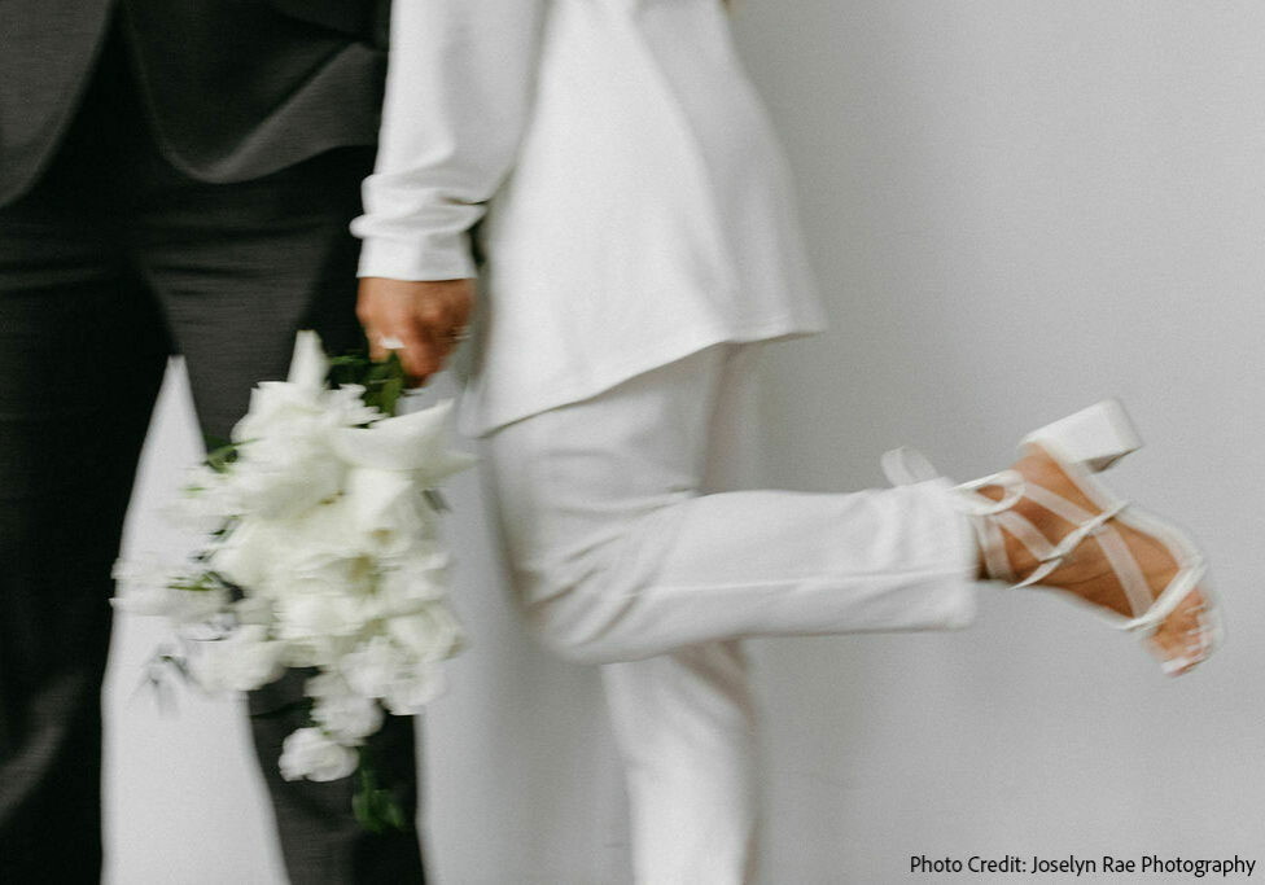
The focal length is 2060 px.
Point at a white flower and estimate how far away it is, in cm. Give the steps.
Pixel: (405, 446)
Edges: (332, 442), (476, 459)
Size in pixels = sqrt((476 - 332)**2 + (459 - 442)**2) = 145 px
Physical size ~ 10.4 cm
Distance from the camera = focal length * physical size / size in pixels = 2060 * 10.4 / 145 = 147.8 cm
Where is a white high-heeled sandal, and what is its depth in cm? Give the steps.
Pixel: (1080, 464)
Edges: (898, 448), (1222, 627)
Size in pixels = sqrt((1222 - 898)**2 + (627 - 448)**2) = 370 px
Physical size ~ 28.8 cm
Distance from the camera = focal length * physical size / size in pixels = 2060 * 28.8 / 370 = 160.3 cm
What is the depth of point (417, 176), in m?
1.575
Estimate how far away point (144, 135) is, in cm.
164.5
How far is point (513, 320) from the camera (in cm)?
162.9
